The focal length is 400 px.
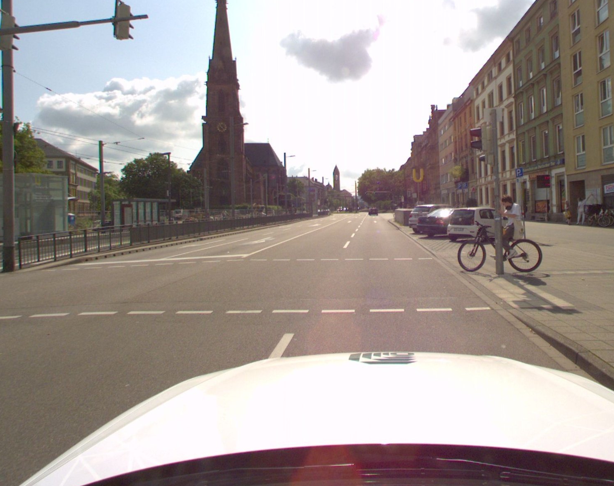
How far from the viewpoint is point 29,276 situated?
12340 mm

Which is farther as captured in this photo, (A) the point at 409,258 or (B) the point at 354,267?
(A) the point at 409,258

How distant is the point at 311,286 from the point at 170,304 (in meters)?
2.38

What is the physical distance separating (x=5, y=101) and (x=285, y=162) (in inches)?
1576

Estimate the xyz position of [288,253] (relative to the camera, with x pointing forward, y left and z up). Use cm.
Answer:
(1380, 49, -30)

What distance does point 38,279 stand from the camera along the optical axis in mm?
11513

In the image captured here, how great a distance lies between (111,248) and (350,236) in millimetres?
10717

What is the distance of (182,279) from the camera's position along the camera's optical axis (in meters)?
9.36

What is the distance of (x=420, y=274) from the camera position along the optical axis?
28.4 ft

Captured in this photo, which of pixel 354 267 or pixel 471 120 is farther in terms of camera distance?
pixel 471 120

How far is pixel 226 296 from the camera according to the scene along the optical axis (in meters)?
7.22

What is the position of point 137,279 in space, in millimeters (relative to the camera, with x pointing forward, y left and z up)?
(9945, 3665, -736)

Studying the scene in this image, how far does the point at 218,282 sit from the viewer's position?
28.5 ft

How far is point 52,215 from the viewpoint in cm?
3183

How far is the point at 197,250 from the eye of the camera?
1754 cm

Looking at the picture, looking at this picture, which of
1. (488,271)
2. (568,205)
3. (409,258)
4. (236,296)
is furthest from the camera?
(568,205)

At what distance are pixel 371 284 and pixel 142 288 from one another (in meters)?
4.40

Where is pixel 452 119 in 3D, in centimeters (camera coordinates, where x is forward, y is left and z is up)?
(5870, -2301, 1905)

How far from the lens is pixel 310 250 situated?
14.4m

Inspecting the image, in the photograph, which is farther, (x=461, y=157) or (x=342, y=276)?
(x=461, y=157)

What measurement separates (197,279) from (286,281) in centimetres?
196

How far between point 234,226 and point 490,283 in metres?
27.1

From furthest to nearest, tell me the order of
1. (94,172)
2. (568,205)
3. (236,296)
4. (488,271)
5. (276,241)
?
1. (94,172)
2. (568,205)
3. (276,241)
4. (488,271)
5. (236,296)
